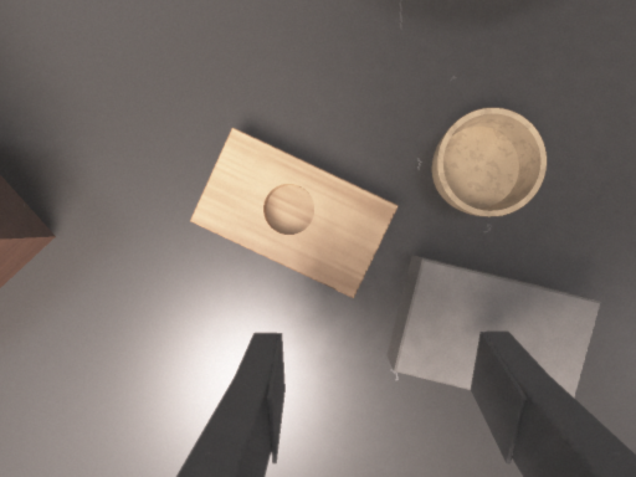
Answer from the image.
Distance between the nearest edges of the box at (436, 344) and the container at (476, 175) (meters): 0.021
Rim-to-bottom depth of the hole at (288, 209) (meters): 0.007
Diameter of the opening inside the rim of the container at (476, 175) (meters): 0.036
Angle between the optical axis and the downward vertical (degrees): 3
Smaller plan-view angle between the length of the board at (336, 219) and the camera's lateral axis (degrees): 25
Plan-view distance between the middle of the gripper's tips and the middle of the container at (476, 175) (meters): 0.081
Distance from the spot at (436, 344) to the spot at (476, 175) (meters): 0.070
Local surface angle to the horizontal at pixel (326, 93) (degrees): 0
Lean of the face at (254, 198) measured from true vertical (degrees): 90
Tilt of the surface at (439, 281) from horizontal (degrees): 0
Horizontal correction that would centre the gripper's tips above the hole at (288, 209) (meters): 0.059
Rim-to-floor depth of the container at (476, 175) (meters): 0.013
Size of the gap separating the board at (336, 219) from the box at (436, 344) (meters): 0.016
